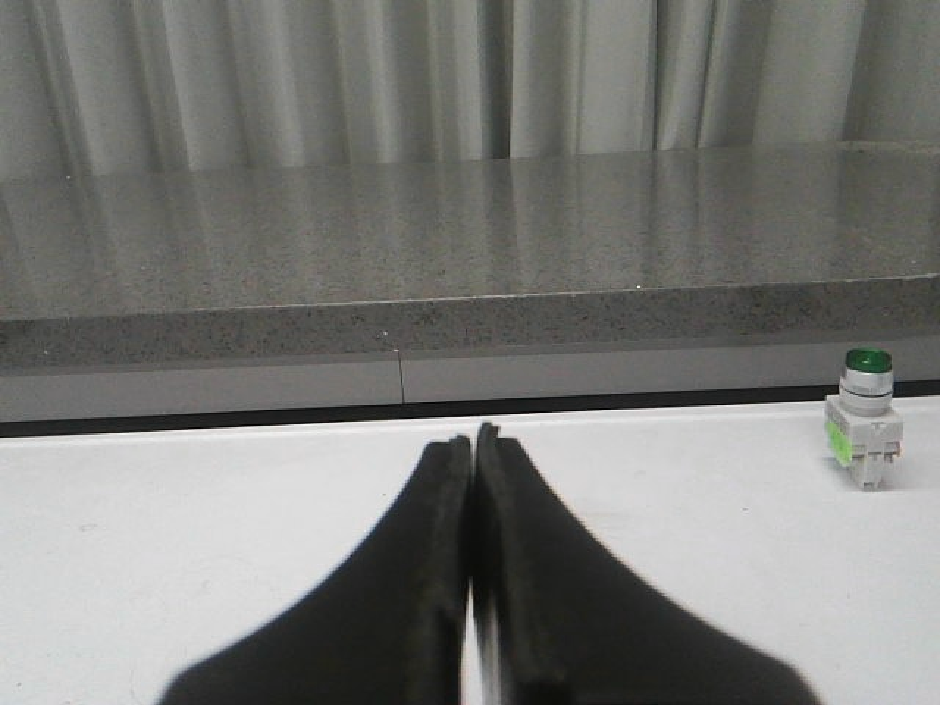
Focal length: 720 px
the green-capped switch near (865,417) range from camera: 41.7 cm
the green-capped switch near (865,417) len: 8.4 cm
